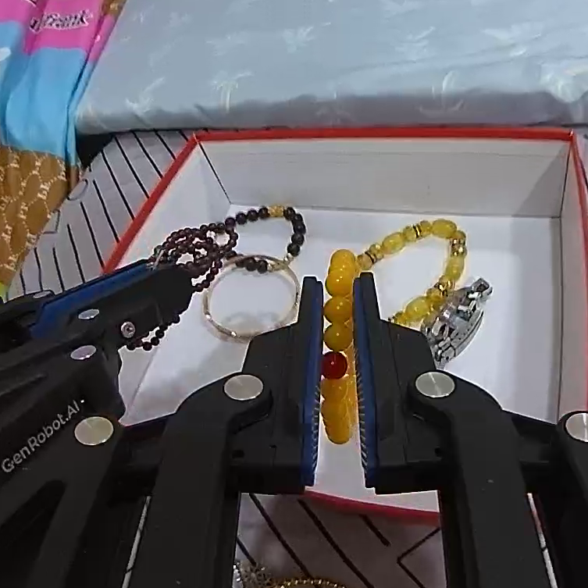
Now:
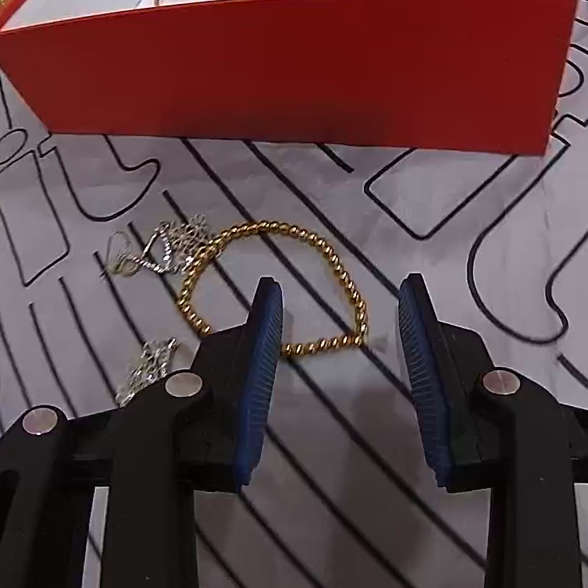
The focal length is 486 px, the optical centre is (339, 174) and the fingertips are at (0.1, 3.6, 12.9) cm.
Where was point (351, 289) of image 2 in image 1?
out of view
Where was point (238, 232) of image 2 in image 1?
[298, 582]
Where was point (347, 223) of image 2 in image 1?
[383, 585]
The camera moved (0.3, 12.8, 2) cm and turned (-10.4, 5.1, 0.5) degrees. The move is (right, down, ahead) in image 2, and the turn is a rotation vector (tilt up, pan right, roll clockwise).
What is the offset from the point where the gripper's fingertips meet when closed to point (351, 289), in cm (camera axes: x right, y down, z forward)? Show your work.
In image 1: out of view, so can't triangulate
Depth by eye: about 14.4 cm
Right of the camera = (x - centre x) * depth / focal length = (351 - 339) * 14.4 / 486 = 0.4 cm
Down from the camera = (y - centre y) * depth / focal length = (289 - 174) * 14.4 / 486 = 3.4 cm
Offset = (right, down, depth) - fingertips = (0.4, 3.4, 14.4) - (0.1, 3.6, 12.9) = (0.3, -0.2, 1.5) cm
Is that point where the fingertips would close? maybe
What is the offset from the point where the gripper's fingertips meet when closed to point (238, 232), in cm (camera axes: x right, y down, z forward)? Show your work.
In image 1: (298, 582)
Lens distortion: too large to triangulate
Depth by eye: about 16.3 cm
Right of the camera = (x - centre x) * depth / focal length = (238 - 339) * 16.3 / 486 = -3.4 cm
Down from the camera = (y - centre y) * depth / focal length = (232 - 174) * 16.3 / 486 = 1.9 cm
Offset = (right, down, depth) - fingertips = (-3.4, 1.9, 16.3) - (0.1, 3.6, 12.9) = (-3.5, -1.7, 3.4) cm
Is that point where the fingertips would close? no
